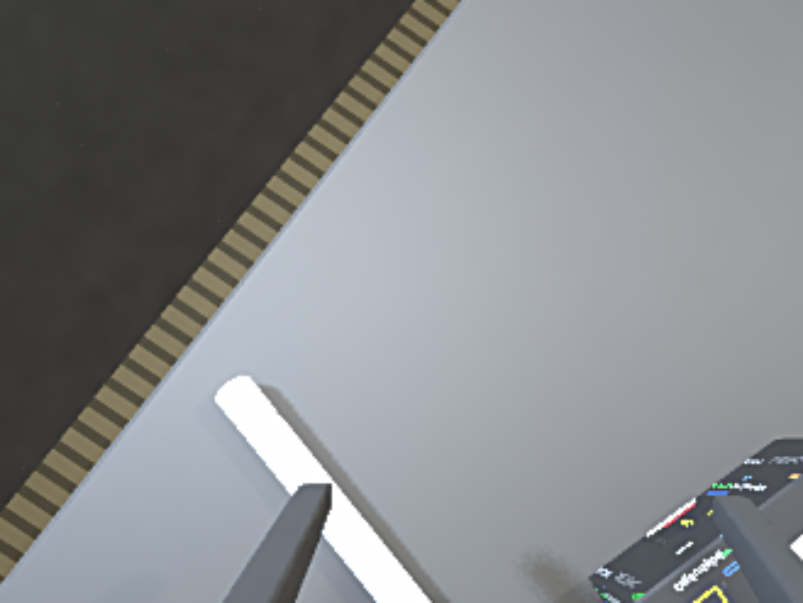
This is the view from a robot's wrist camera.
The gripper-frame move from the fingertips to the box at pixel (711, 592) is 46mm right, 32mm down and 13mm forward.
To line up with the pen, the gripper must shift left.
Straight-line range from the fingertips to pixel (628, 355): 78mm.
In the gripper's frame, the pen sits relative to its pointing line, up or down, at 40mm down.
